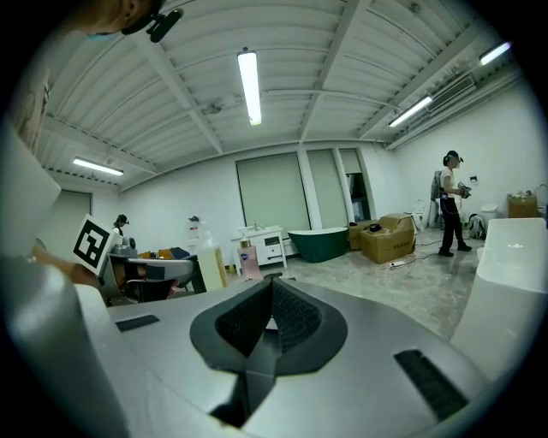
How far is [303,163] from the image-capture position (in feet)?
9.872

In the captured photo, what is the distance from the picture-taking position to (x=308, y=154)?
10.253 feet

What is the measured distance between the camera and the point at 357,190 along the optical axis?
10.702 feet

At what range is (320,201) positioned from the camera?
3.098m

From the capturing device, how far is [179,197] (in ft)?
9.349

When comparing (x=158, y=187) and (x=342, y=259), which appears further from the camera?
(x=158, y=187)

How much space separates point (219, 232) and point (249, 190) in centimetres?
122.8

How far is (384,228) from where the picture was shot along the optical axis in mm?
1824

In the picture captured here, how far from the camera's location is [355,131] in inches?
109.95

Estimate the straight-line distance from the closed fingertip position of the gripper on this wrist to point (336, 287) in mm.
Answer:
1804

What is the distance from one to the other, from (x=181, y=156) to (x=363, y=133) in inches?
181.96

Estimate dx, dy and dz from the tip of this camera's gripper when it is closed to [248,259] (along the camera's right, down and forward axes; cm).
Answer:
(-8.2, 10.0, 33.7)

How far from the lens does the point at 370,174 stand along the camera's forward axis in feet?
9.837

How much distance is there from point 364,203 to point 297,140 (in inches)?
99.53

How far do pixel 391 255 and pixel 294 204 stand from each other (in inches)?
87.17

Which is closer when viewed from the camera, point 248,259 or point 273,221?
point 248,259

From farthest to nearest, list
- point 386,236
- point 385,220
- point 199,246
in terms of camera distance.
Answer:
point 385,220 > point 386,236 > point 199,246

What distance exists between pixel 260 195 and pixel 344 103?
2.667 metres

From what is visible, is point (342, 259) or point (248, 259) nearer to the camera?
point (248, 259)

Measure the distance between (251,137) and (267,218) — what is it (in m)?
1.940

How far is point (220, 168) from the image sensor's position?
9.672 feet

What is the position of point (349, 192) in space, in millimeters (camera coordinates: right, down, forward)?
(2100, -660, 3246)

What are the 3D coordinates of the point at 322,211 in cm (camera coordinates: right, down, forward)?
(120.6, -12.5, 309.0)

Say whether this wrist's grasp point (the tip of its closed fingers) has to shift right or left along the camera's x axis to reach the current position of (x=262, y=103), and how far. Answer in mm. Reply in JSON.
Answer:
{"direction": "left", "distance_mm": 181}

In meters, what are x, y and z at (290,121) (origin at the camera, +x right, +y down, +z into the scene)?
(0.357, -1.997, 2.352)

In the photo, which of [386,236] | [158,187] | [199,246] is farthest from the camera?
[158,187]

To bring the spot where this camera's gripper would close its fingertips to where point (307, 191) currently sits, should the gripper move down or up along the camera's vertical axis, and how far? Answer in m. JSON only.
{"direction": "up", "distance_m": 0.664}
